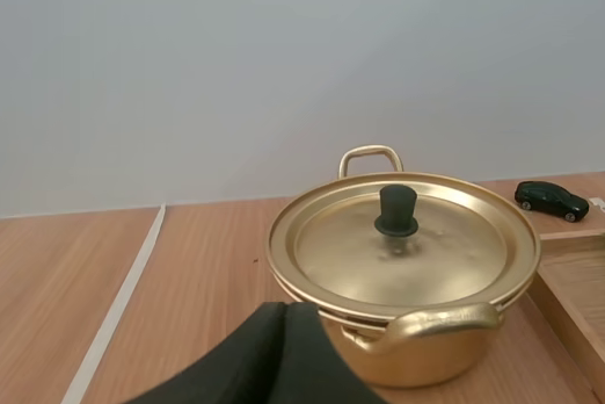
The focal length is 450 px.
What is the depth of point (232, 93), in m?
0.447
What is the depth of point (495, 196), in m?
0.321
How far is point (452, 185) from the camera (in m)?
0.344
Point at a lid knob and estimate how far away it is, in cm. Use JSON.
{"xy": [396, 221], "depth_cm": 28.0}
